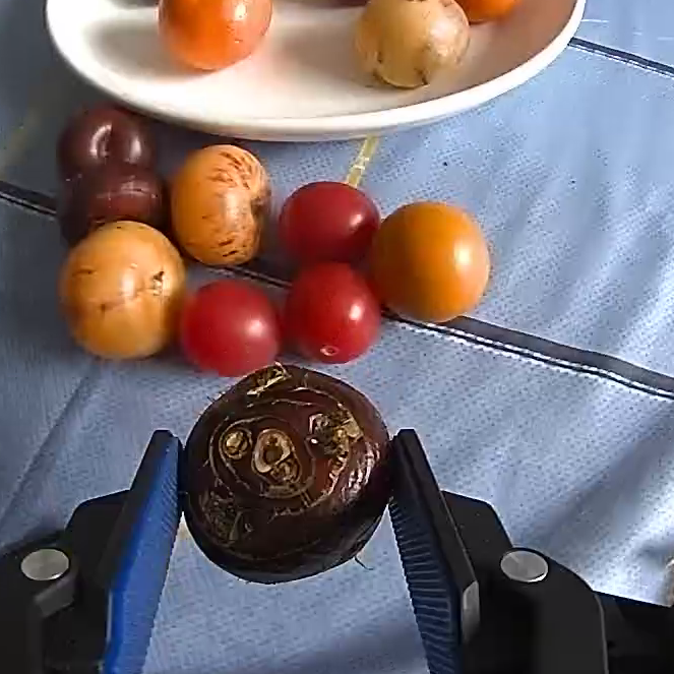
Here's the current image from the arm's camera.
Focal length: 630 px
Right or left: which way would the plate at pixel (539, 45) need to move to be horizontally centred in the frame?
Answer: Left.
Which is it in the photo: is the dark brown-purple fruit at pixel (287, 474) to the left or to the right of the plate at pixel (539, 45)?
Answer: Left.
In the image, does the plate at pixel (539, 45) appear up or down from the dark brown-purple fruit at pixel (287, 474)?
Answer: Up.
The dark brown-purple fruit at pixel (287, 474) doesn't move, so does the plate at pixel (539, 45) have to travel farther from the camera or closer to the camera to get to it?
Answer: Closer.
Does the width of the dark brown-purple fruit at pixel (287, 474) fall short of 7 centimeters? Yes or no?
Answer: Yes.
